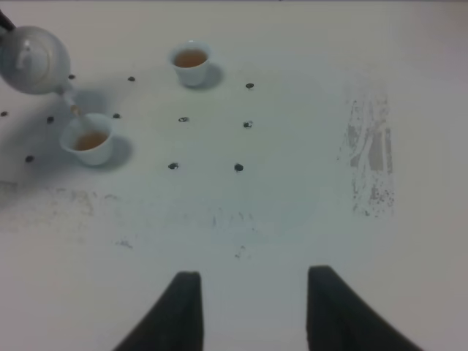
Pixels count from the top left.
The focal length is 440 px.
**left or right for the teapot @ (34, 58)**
left

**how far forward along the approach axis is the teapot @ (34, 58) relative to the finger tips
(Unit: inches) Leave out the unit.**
13.9

